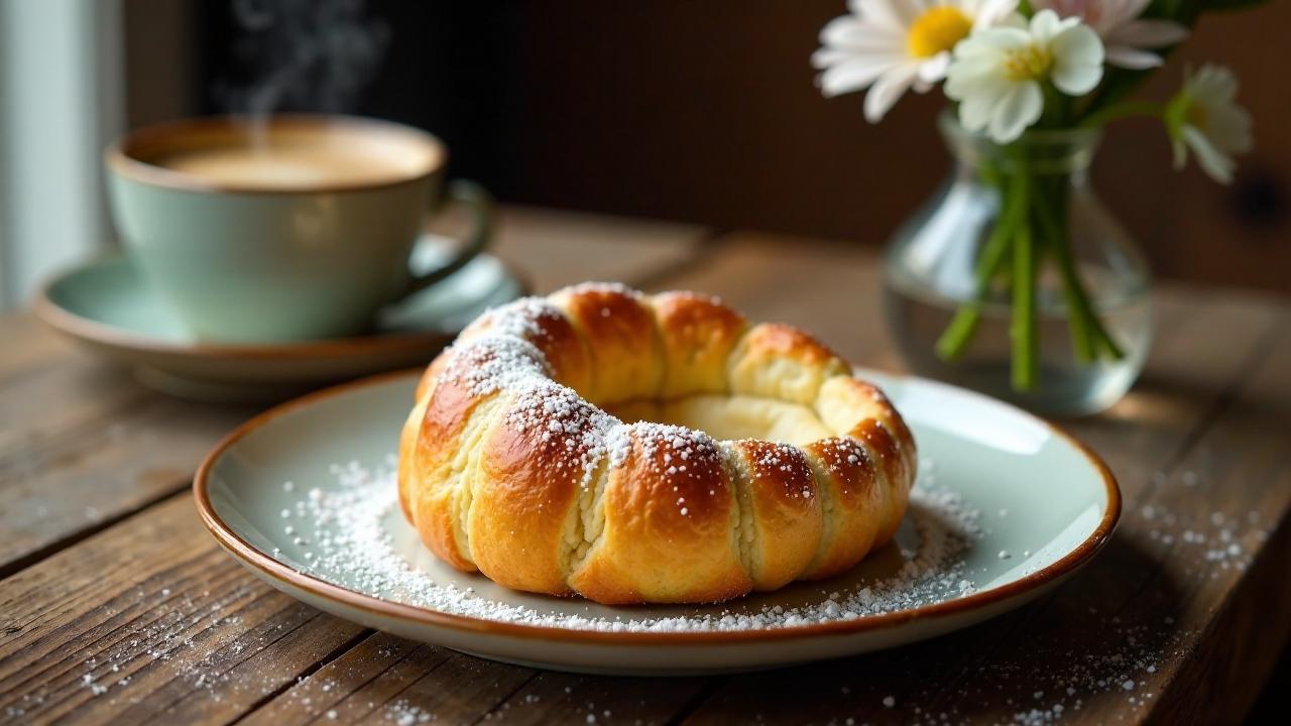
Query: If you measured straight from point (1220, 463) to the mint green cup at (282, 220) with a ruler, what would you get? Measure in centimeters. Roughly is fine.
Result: around 30 centimeters
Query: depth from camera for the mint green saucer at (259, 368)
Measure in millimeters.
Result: around 623 millimeters
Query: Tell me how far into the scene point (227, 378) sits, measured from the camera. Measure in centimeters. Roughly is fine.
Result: around 63 centimeters
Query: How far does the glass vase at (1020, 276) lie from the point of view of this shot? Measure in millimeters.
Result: around 638 millimeters
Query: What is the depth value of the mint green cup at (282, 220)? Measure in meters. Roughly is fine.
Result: around 0.65 meters
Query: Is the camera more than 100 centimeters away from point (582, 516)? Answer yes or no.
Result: no
